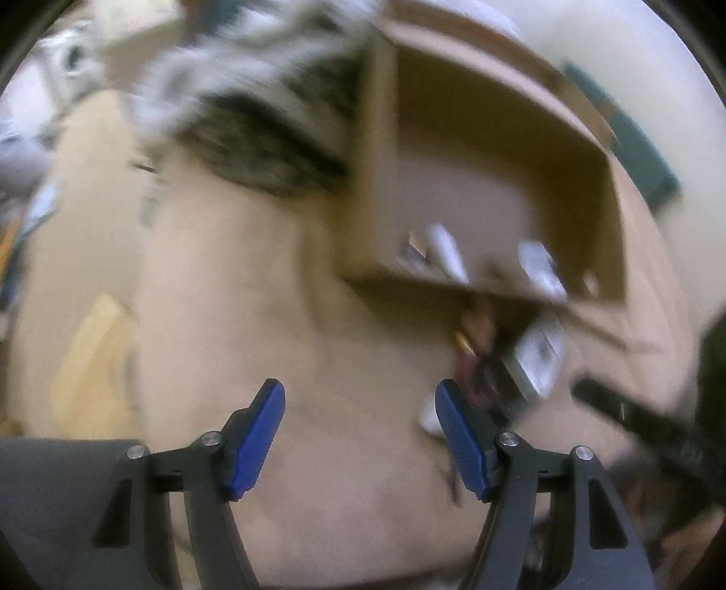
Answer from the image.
In this image, is the shaggy black-and-white throw at (254,132) over 0.13 metres away from the camera?
a: Yes
b: No
=> a
how far is the shaggy black-and-white throw at (254,132) from the box at (490,191) in real life
a: 2.09 metres
b: 0.50 metres
c: 1.02 metres
d: 0.24 metres
=> d
nearer the camera? the surface at (305,528) or the surface at (282,265)
a: the surface at (282,265)
b: the surface at (305,528)
=> b
Farther one, the box at (490,191) or the surface at (533,455)?
a: the box at (490,191)
b: the surface at (533,455)
=> a
If I'm looking through this camera, how far away is the surface at (520,200)?
a: 0.06 metres
b: 0.27 metres
c: 0.12 metres
=> b
